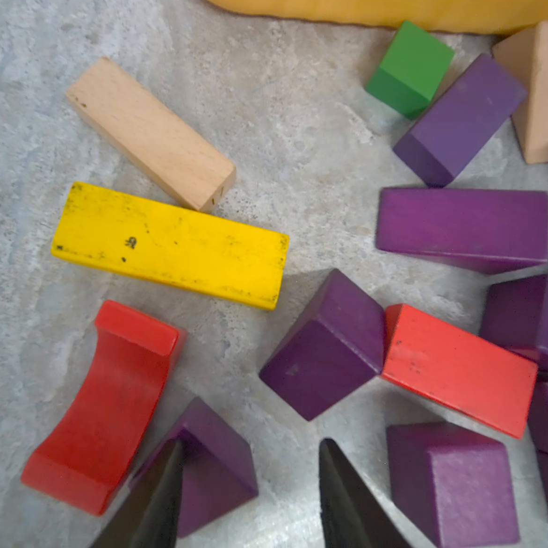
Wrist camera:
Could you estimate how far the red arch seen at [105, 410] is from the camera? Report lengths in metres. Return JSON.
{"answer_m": 0.114}
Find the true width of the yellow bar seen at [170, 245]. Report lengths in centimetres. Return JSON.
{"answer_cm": 2.9}
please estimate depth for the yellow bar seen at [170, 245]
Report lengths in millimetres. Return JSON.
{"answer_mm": 123}
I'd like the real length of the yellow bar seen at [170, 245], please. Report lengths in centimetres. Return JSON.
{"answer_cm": 8.9}
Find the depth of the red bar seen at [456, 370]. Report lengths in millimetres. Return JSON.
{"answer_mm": 124}
